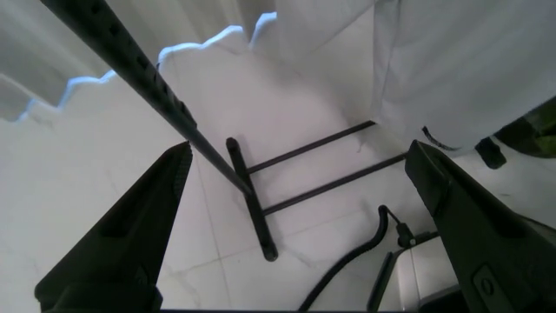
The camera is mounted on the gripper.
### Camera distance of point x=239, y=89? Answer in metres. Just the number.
1.019

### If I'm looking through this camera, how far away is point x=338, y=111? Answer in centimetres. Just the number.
94.4

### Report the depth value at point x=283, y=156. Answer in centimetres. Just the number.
90.5

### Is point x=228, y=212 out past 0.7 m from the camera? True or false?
True.

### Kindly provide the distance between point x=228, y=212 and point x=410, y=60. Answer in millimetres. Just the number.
636

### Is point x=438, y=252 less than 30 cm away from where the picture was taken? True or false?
False.

